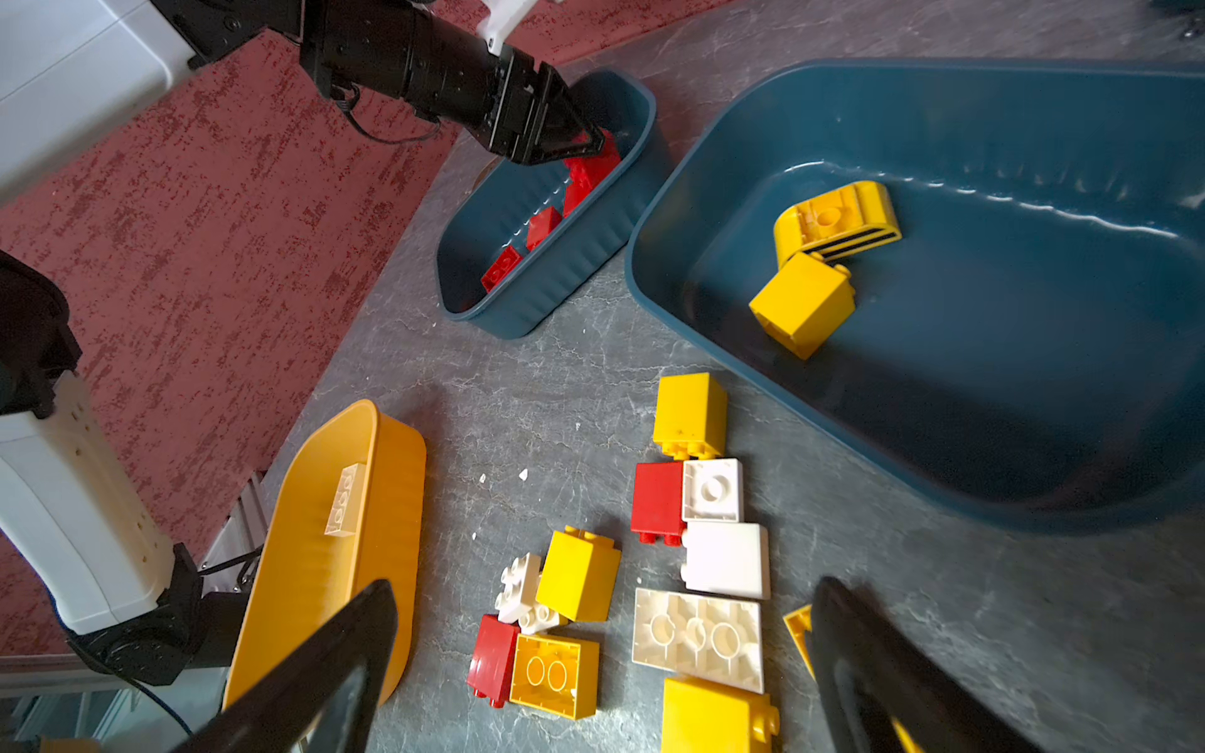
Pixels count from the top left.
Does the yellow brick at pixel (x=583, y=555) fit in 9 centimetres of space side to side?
Yes
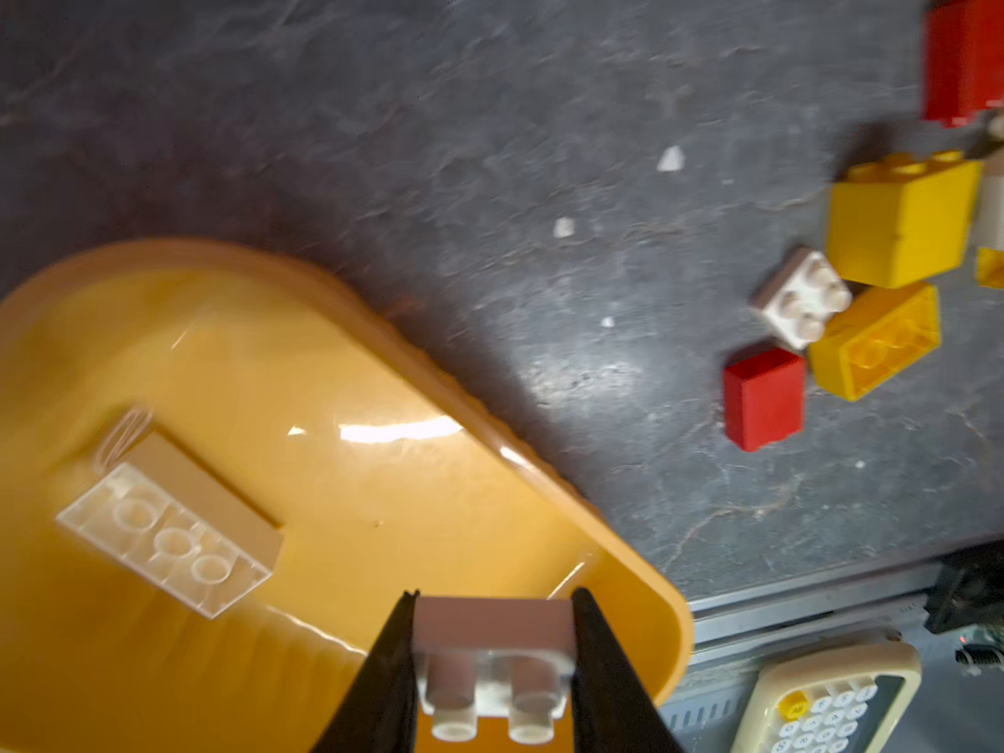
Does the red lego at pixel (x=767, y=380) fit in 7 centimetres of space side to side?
Yes
